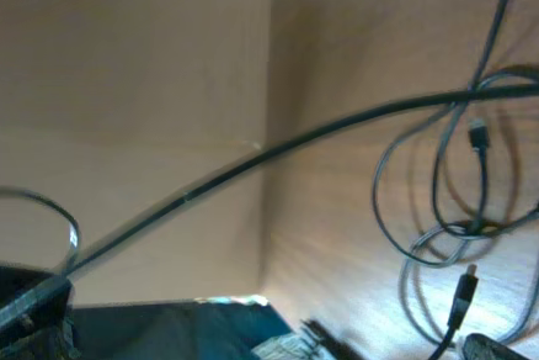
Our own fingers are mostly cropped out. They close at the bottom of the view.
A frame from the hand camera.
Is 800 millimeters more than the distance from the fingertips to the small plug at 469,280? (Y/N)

Y

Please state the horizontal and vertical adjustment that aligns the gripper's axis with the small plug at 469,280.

right by 189 millimeters, down by 150 millimeters

